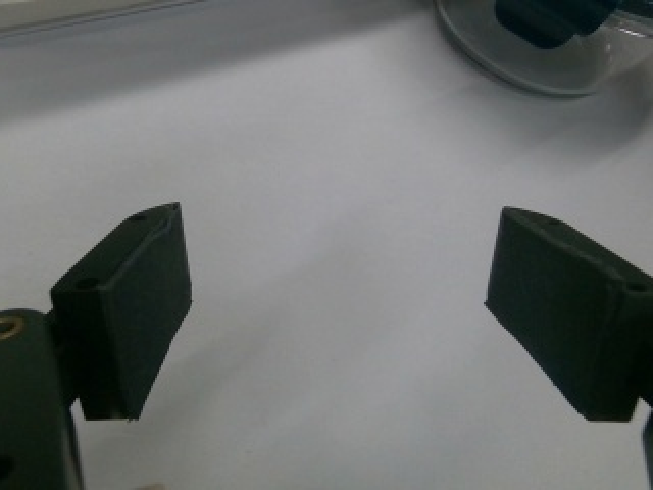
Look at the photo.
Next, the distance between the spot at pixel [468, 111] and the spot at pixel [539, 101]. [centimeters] 5.4 centimetres
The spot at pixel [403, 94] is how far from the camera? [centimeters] 22.8 centimetres
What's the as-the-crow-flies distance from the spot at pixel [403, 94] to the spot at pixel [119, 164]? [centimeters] 14.1 centimetres
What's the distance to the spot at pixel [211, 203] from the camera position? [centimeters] 16.7 centimetres
